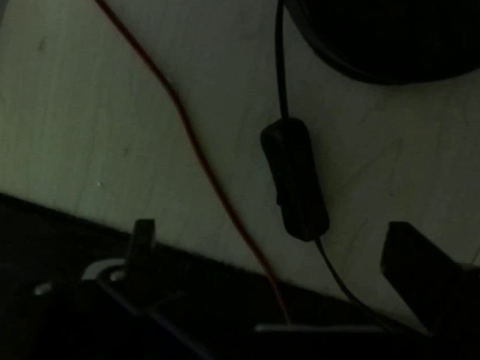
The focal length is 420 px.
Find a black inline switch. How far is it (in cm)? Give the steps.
Location: (284, 135)
Edge pixels: (279, 119), (312, 240)
Size in pixels = sqrt((312 - 279)^2 + (240 - 119)^2) = 125 px
True size ≈ 6.0 cm
Distance from the camera = focal length * true size / size in pixels = 420 * 6.0 / 125 = 20.2 cm
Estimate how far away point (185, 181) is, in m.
0.207
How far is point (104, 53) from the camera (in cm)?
18.8
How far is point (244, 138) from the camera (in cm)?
20.1
